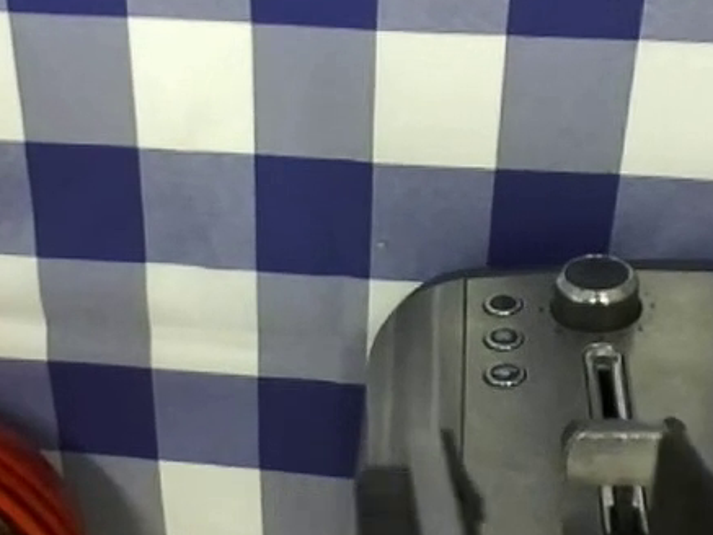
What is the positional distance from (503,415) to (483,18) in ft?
0.423

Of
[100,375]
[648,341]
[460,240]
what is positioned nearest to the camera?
[648,341]

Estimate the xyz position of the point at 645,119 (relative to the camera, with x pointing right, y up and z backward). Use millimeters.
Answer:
(92, 47, -390)

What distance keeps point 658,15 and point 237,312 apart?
0.575 feet

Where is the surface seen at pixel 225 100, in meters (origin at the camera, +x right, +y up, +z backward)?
(-0.044, 0.055, -0.404)

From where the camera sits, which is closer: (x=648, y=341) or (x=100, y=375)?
(x=648, y=341)

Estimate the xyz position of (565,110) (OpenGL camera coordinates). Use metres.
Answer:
(0.067, 0.050, -0.392)

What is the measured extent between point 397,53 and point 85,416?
18.8cm

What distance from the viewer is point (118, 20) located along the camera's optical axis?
39.7 centimetres

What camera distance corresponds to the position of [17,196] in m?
0.428

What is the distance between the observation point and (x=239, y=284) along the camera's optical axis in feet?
1.416

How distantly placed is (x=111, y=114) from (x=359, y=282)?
0.103 metres

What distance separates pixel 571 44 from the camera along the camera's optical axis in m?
0.383

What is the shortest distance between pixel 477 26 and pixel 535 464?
146mm

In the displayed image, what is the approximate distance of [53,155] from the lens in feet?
1.378

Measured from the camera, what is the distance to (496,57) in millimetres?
387

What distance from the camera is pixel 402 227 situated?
415mm

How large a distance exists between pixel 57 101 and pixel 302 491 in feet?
0.570

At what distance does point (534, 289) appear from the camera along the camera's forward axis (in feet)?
1.259

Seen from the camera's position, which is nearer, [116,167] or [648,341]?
[648,341]

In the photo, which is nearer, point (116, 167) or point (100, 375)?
point (116, 167)

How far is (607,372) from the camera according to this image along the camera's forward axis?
34.1cm

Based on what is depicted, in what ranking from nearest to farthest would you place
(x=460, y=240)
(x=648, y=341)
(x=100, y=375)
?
1. (x=648, y=341)
2. (x=460, y=240)
3. (x=100, y=375)
